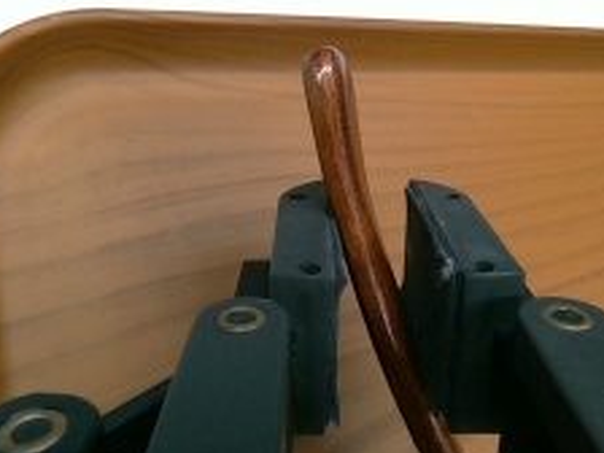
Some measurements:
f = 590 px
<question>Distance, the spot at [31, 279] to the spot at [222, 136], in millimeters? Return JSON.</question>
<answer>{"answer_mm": 48}</answer>
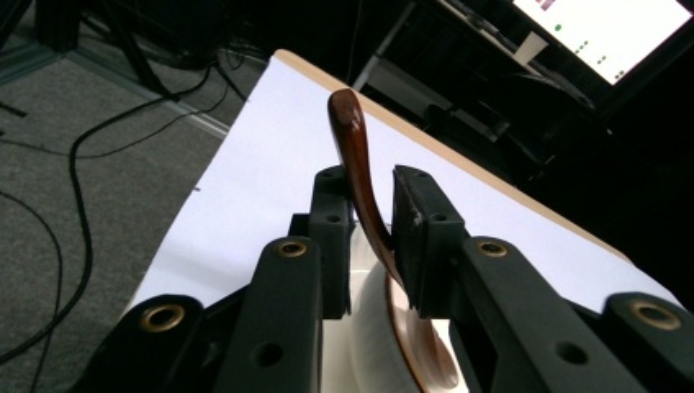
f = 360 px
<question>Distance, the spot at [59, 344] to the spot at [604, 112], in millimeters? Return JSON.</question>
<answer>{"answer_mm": 1981}</answer>
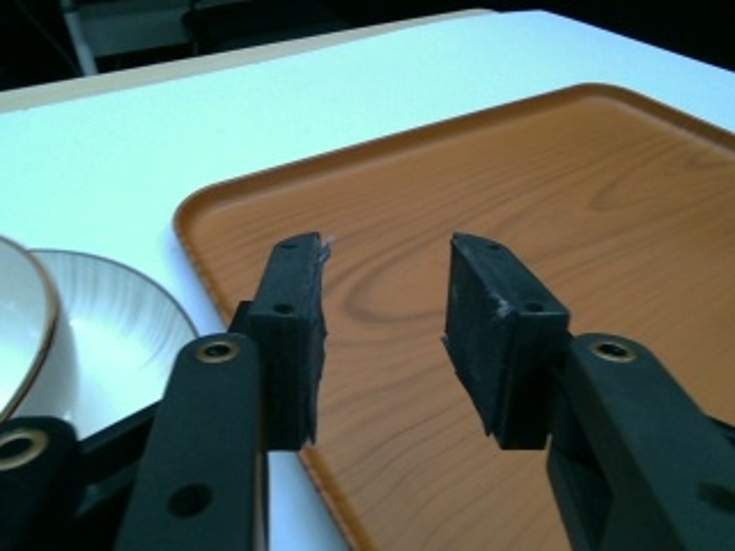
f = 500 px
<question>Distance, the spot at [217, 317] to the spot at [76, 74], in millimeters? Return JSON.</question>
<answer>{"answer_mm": 1794}</answer>
